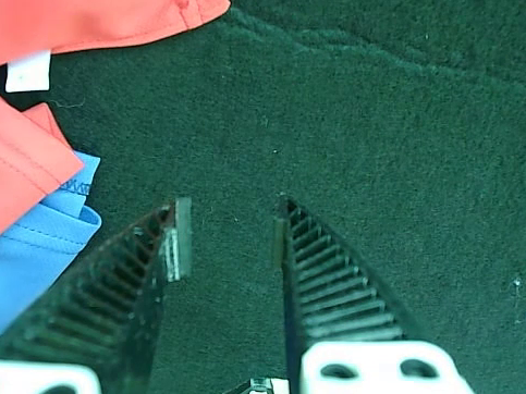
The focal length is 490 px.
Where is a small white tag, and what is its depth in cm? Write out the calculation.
Location: (27, 72)
Opposite edges: (8, 71), (48, 71)
Size in the image = 48 − 8 = 40 px
Physical size ≈ 1.5 cm
Distance = focal length × physical size / size in the image = 490 × 1.5 / 40 = 18.4 cm
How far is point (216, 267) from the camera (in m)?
0.251
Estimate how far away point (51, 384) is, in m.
0.072
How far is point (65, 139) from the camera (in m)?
0.218
